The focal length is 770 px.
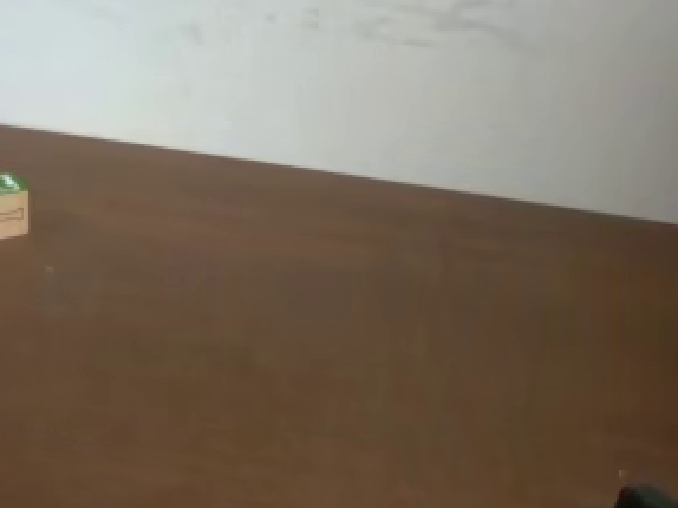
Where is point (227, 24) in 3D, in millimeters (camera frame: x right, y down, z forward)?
(-86, -175, 575)

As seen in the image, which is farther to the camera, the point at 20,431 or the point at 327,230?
the point at 327,230

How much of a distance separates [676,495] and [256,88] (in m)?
0.395

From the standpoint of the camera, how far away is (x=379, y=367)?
421mm

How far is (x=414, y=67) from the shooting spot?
59.8cm

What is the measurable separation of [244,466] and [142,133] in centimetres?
35.9

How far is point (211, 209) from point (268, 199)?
0.159 ft

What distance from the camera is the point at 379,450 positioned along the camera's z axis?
14.39 inches

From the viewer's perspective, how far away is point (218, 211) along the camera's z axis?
54.3 centimetres

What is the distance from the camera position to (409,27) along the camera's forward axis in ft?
1.912

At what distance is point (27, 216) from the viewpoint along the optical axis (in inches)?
18.19

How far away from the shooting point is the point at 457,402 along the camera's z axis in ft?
1.340

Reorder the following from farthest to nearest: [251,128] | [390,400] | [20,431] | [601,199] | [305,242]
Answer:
1. [601,199]
2. [251,128]
3. [305,242]
4. [390,400]
5. [20,431]

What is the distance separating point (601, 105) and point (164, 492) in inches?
18.17

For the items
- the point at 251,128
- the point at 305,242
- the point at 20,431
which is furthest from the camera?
the point at 251,128

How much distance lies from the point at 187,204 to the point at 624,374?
302mm

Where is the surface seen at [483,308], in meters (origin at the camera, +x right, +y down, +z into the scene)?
(0.088, 0.034, 0.498)

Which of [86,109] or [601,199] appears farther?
[601,199]

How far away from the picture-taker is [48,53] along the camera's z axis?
57.9cm

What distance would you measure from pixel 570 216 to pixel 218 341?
357 millimetres

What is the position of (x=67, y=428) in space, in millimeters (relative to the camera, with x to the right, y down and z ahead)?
(-123, 79, 333)

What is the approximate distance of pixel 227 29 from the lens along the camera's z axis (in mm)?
576

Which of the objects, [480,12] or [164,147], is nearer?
[480,12]
